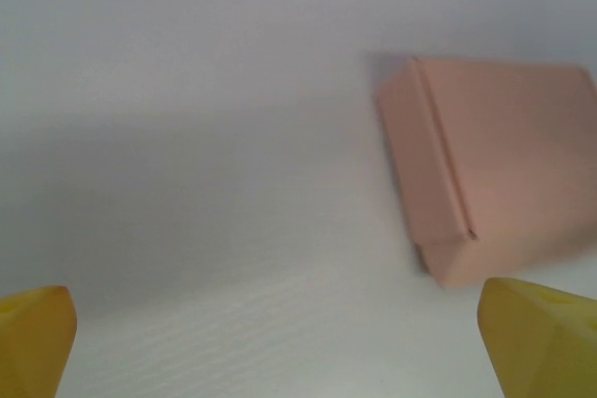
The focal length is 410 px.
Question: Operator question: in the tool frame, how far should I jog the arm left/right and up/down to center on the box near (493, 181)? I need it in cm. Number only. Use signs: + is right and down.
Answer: 11.4, 3.0

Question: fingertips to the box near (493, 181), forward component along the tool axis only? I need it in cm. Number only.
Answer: 11.1

